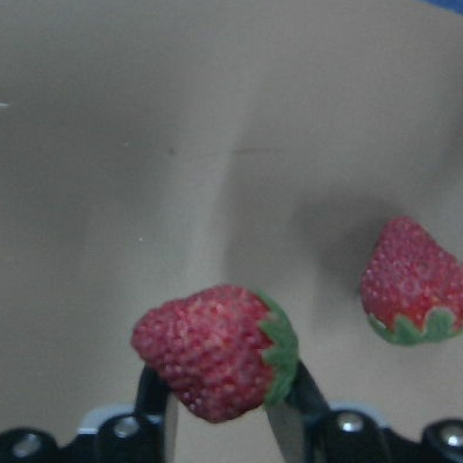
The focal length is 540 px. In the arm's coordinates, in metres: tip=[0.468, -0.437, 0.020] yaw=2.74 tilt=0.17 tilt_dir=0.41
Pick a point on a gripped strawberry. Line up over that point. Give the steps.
Gripped strawberry: pixel (221, 343)
Where the gripper would land: (225, 337)
Offset right in the image ≈ 0.002 m
Offset up in the image ≈ 0.031 m
Image right, in the arm's axes = (cos(yaw), sin(yaw)) = (cos(2.74), sin(2.74)) = (-0.920, 0.391)
Image up, in the arm's axes = (-sin(yaw), cos(yaw)) = (-0.391, -0.920)
Move = offset right × image right + offset up × image up = 0.002 × (-0.920, 0.391) + 0.031 × (-0.391, -0.920) = (-0.014, -0.028) m
Target = tip + move = (0.468, -0.437) + (-0.014, -0.028) = (0.454, -0.465) m
Distance to move = √((-0.014)² + (-0.028)²) = 0.031 m
Lined up before the move (within 0.02 m)? 0.031 ≥ 0.02, so no
